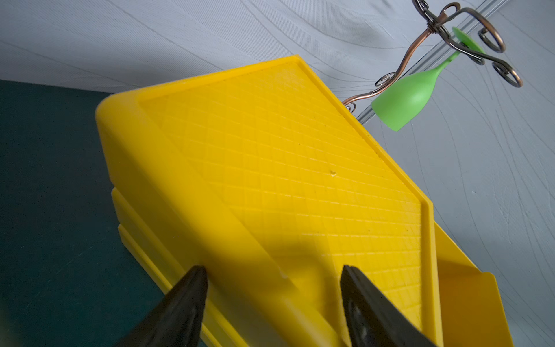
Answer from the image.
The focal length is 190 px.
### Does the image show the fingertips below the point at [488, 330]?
no

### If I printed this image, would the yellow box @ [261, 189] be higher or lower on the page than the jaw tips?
higher

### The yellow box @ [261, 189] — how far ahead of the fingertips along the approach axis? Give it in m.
~0.021 meters

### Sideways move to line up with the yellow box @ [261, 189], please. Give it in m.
0.008 meters left

